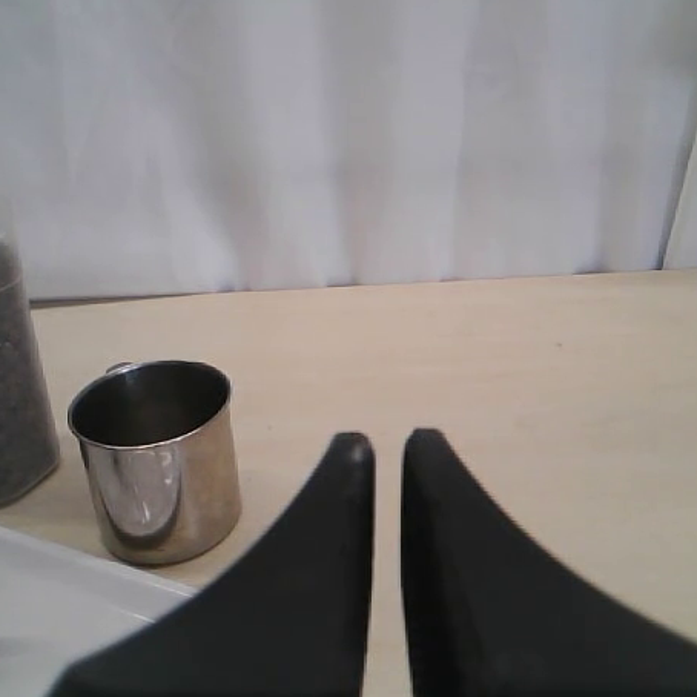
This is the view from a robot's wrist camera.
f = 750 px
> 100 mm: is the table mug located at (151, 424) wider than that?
no
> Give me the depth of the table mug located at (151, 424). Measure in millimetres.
442 mm, roughly.
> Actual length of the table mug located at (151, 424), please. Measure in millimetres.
Roughly 111 mm.
